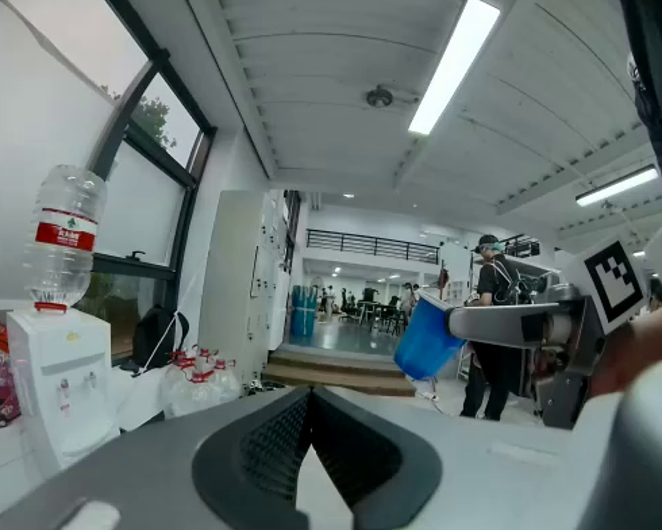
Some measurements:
For this image, is the camera closer to the surface at (423, 121) or not, when compared with the surface at (414, 226)?
yes

Would you say the surface at (439, 426) or the surface at (303, 372) is farther from the camera?
the surface at (303, 372)

Is the surface at (161, 375) nearer to the point the photo was taken from than the surface at (453, 373)?
yes

Camera-to-surface at (407, 111) range (m)?
approximately 1.70 metres

